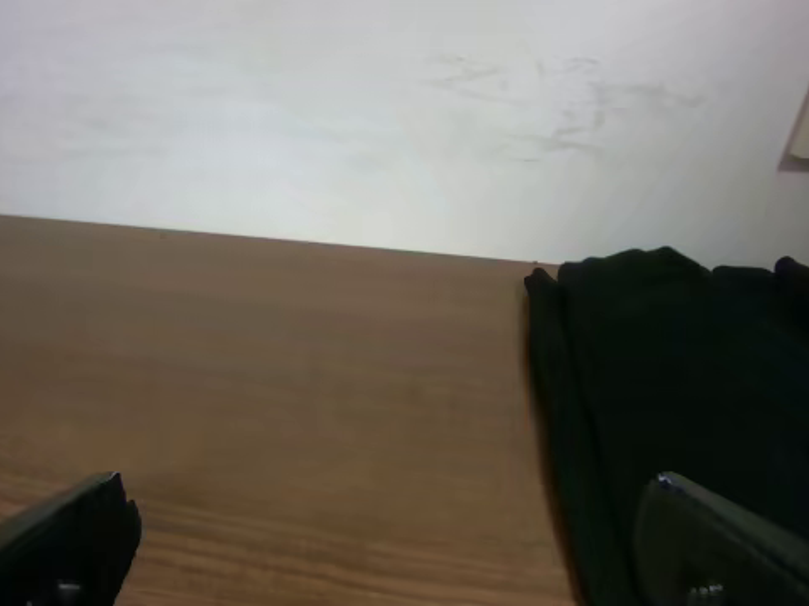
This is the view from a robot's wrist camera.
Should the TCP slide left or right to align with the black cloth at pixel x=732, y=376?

Right

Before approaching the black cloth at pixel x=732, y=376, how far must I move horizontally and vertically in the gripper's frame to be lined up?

Right by 26.2 cm / down by 15.2 cm

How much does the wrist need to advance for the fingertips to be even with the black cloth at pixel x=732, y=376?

About 28.1 cm

